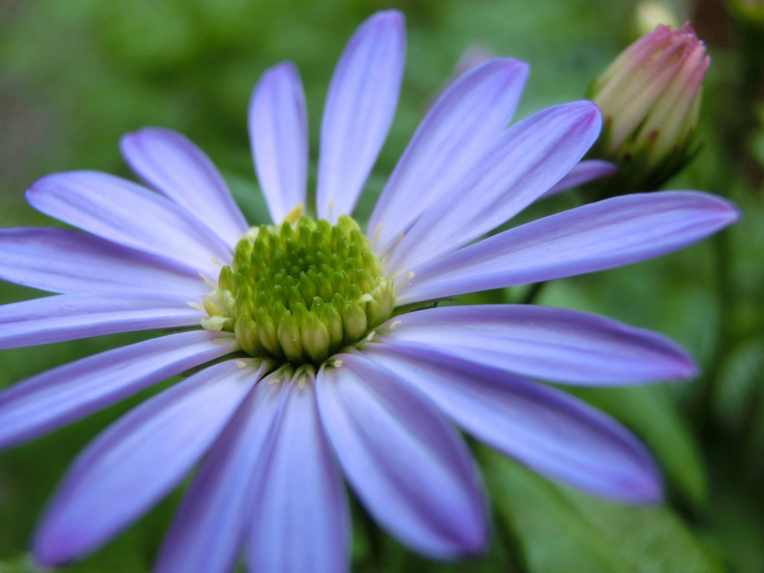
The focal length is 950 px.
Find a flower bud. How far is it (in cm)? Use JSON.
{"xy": [650, 108], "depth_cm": 6.2}
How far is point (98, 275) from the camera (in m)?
0.06
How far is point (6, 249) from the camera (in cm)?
6.0
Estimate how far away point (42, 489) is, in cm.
8.6
